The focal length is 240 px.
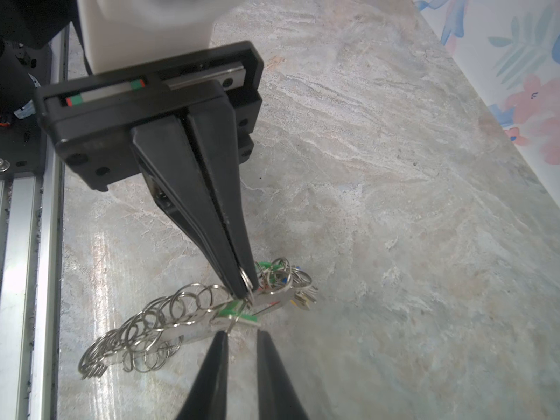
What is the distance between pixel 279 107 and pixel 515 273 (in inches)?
15.21

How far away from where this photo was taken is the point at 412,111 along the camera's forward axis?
0.448 metres

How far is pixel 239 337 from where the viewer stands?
0.234 m

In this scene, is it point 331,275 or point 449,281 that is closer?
point 331,275

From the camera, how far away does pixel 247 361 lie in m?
0.229

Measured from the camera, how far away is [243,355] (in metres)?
0.230

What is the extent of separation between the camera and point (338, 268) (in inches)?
11.66

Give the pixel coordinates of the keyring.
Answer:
(193, 333)

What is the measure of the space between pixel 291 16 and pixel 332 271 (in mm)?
452

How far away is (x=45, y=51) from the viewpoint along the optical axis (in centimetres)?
27.5

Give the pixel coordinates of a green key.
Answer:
(232, 313)

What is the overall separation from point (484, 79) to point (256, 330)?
0.621 metres

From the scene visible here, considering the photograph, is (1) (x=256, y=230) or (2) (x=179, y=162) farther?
(1) (x=256, y=230)

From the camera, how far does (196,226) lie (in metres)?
0.096

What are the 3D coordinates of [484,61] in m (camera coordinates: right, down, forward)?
(0.389, -0.271, 0.533)

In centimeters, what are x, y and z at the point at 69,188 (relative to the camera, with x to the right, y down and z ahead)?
(-23.6, -2.2, 23.2)

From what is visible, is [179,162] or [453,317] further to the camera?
[453,317]

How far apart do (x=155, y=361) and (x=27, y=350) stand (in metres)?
0.114

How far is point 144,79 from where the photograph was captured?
0.311ft
